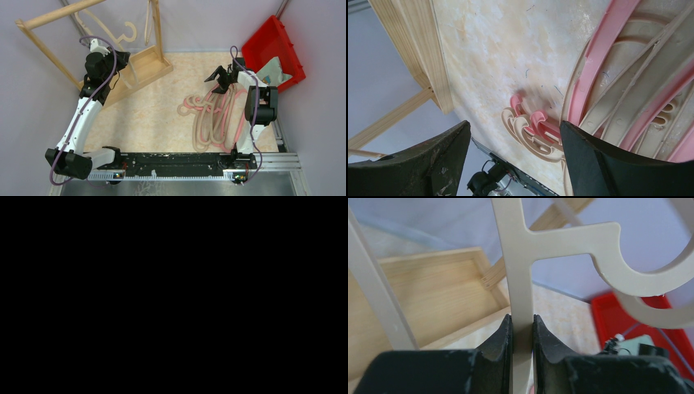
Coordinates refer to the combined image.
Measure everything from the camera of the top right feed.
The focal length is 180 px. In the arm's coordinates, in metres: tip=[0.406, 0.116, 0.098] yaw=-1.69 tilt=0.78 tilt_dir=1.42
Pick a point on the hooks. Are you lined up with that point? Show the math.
Hooks: at (531, 137)
Spot straight below the gripper: (567, 80)
Error right in the image ≈ -0.016 m
Error up in the image ≈ -0.100 m
Image right, in the arm's axes = (cos(yaw), sin(yaw)) = (cos(-1.69), sin(-1.69)) = (-0.119, -0.993)
Image up, in the arm's axes = (-sin(yaw), cos(yaw)) = (0.993, -0.119)
Move = error right × image right + error up × image up = -0.016 × (-0.119, -0.993) + (-0.100) × (0.993, -0.119) = (-0.097, 0.028) m
Goal = tip + move = (0.406, 0.116) + (-0.097, 0.028) = (0.309, 0.144) m
Distance to move = √((-0.097)² + 0.028²) = 0.101 m
Lined up (within 0.02 m)? 0.101 ≥ 0.02, so no
